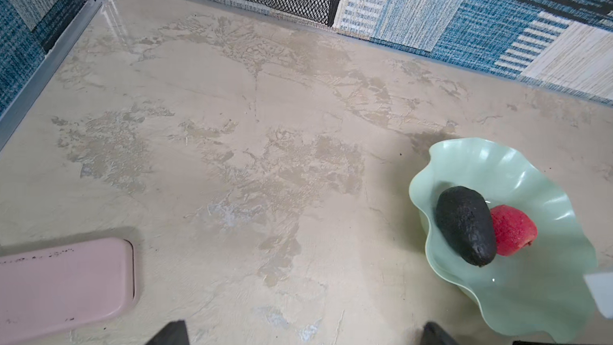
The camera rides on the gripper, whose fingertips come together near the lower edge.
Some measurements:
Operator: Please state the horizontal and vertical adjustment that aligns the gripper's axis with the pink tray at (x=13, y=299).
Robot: Left: 23.4 cm / down: 8.7 cm.
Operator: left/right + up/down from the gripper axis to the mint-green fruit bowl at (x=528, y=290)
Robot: Right: 27.8 cm / down: 16.2 cm.
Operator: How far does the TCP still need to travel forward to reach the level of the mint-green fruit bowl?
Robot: 17.1 cm.
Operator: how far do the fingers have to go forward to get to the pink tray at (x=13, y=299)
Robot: 9.7 cm.
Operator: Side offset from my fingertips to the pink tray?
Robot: Left: 23.4 cm.
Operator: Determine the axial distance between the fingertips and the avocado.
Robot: 20.9 cm.
